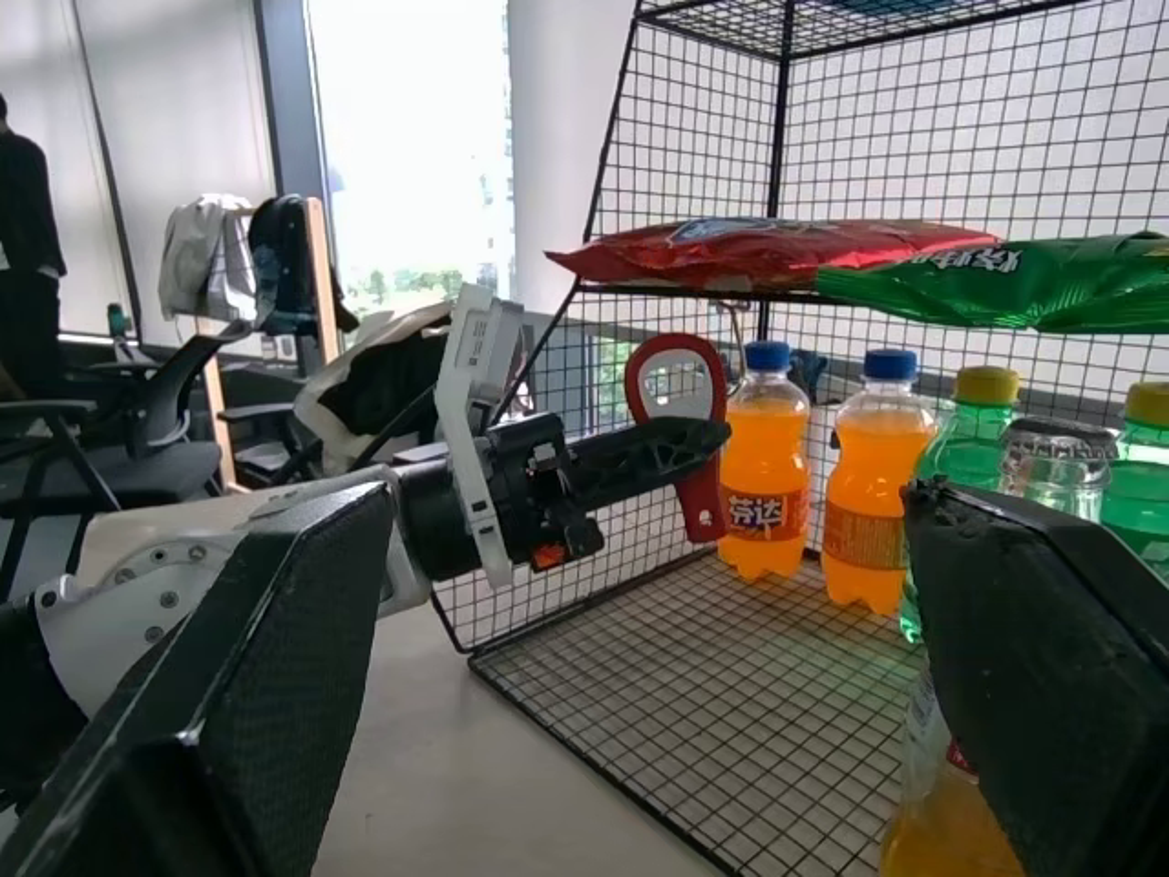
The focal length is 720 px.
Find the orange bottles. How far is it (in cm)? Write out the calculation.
Position in the image: (764, 457)
Opposite edges: (762, 578), (767, 343)
Size in the image = sqrt((767 - 762)^2 + (578 - 343)^2) = 235 px
Physical size: about 15.5 cm
Distance from the camera = focal length * physical size / size in the image = 720 * 15.5 / 235 = 47.5 cm
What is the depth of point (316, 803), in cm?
7.1
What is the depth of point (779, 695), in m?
0.366
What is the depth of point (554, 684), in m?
0.383
